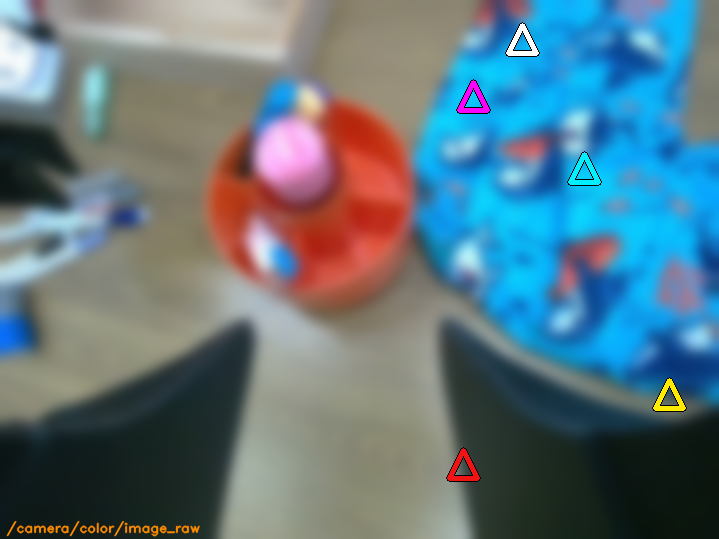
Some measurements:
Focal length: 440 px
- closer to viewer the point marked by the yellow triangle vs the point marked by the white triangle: the point marked by the yellow triangle
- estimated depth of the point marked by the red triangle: 12 centimeters
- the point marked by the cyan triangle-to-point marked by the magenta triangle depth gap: 8 centimeters
